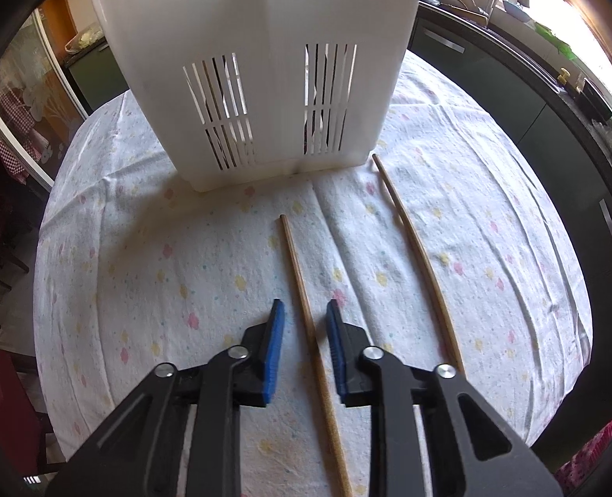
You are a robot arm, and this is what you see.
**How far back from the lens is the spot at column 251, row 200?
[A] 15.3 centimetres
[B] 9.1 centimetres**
[A] 15.3 centimetres

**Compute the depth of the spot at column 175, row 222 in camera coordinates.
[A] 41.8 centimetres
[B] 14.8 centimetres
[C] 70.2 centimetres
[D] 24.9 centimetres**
[B] 14.8 centimetres

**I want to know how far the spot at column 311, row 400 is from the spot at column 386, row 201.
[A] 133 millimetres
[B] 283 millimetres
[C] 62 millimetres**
[A] 133 millimetres

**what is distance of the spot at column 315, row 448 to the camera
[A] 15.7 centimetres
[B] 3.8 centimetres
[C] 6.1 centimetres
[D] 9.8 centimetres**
[D] 9.8 centimetres

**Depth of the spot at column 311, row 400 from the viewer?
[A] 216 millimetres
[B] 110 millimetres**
[B] 110 millimetres

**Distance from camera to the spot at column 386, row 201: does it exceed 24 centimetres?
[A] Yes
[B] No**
[B] No

